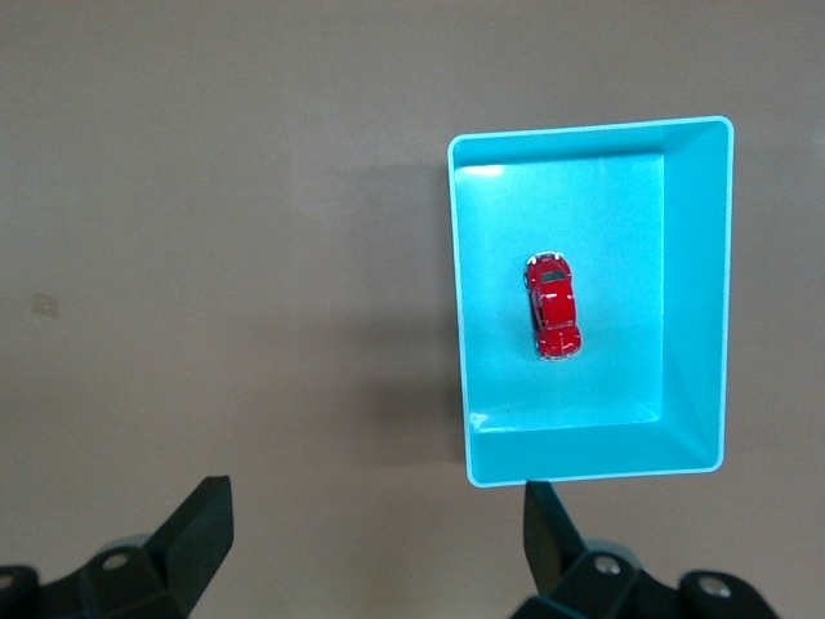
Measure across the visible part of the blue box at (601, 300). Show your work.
Real span ≈ 25.3 cm
Edge pixels: (458, 310), (727, 293)
Span in the image = √((727 - 458)² + (310 - 293)²) = 270 px
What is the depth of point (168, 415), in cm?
56.8
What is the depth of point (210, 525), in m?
0.135
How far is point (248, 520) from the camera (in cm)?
58.8
